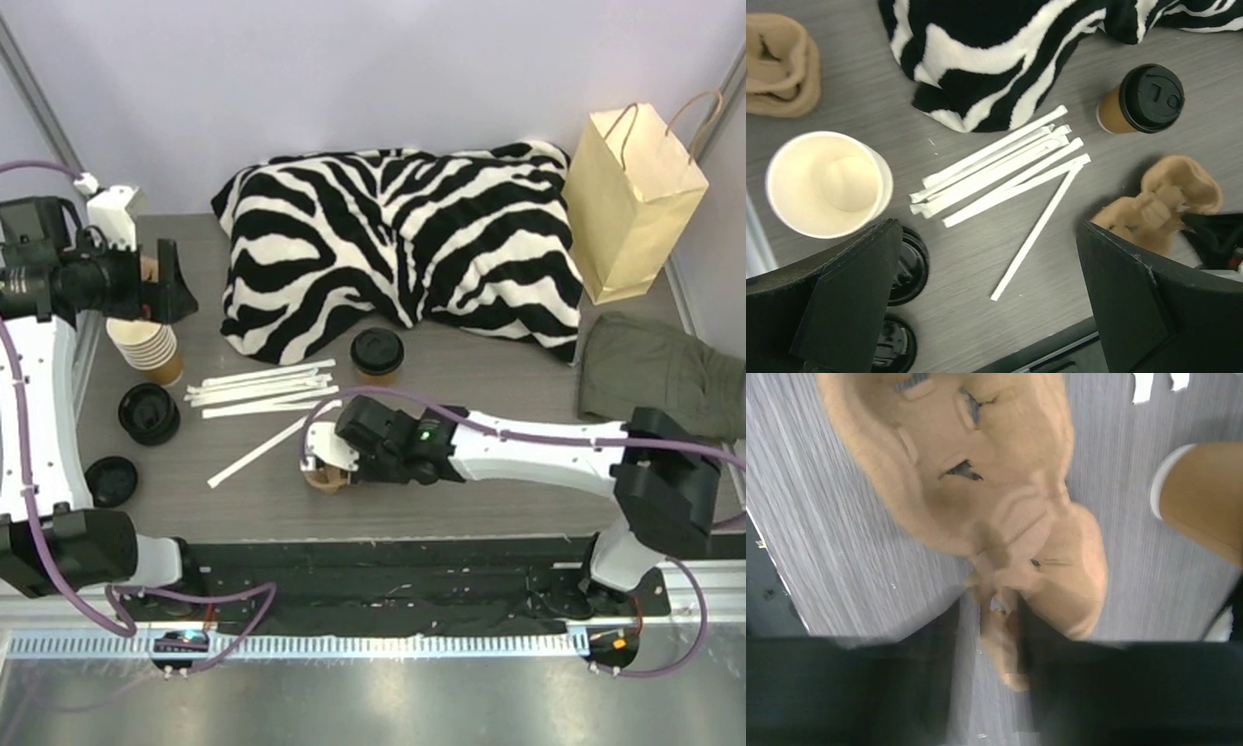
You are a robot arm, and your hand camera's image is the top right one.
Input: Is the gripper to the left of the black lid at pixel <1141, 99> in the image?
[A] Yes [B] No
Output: [A]
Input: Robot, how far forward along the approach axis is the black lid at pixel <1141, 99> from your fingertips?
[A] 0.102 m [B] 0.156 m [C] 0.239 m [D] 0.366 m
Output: [C]
